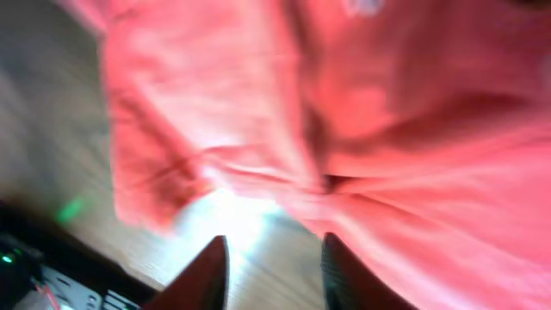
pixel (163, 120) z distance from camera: 191 millimeters.
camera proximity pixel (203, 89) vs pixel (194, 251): Pixel (203, 89).
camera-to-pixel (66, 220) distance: 284 millimeters.
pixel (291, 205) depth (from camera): 200 millimeters.
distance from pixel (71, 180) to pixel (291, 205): 202 millimeters.
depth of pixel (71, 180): 251 millimeters.
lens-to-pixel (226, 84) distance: 165 millimeters.
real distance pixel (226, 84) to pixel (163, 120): 58 millimeters.
